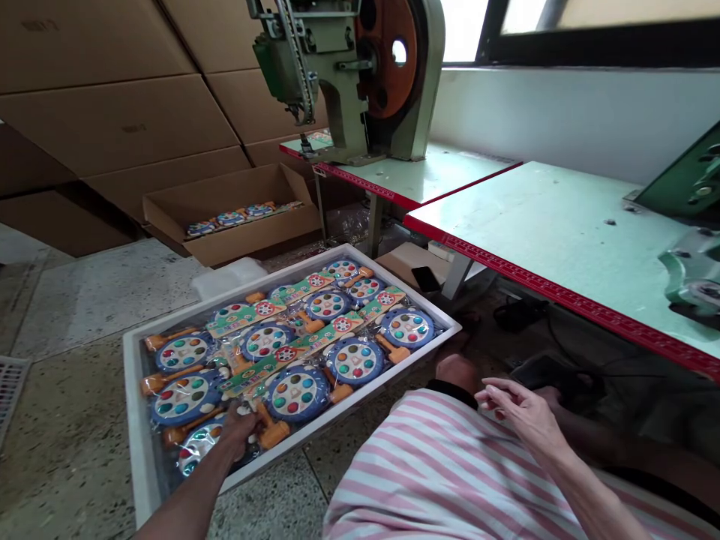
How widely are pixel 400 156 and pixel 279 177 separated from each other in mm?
912

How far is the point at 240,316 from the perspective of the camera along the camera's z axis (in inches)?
32.31

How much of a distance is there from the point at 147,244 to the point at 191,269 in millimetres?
624

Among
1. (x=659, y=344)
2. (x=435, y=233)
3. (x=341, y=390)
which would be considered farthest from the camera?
(x=341, y=390)

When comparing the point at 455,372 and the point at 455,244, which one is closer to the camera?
the point at 455,244

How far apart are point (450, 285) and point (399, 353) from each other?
328mm

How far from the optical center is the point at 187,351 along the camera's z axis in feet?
2.537

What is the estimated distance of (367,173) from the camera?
0.867 meters

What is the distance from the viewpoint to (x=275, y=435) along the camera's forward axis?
20.86 inches

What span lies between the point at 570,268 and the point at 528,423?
1.038 ft

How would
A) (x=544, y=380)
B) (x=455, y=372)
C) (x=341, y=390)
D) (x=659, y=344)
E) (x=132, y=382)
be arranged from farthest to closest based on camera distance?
(x=544, y=380)
(x=132, y=382)
(x=341, y=390)
(x=455, y=372)
(x=659, y=344)

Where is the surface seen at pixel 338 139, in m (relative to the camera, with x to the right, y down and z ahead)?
(-0.072, -0.618, 0.850)

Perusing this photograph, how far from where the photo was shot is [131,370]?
2.312 feet

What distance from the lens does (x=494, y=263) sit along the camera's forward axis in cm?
41.4

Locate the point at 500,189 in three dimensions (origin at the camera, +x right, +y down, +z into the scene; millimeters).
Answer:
(360, -272, 579)

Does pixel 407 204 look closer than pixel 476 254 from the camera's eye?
No

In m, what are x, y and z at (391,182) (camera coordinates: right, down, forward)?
(0.107, -0.389, 0.783)

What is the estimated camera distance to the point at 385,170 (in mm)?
866

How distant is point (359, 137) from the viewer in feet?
2.815

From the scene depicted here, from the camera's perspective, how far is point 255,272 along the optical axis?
107.3 cm

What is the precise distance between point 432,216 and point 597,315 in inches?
14.55

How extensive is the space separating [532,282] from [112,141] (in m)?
1.648

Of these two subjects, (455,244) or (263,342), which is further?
(263,342)
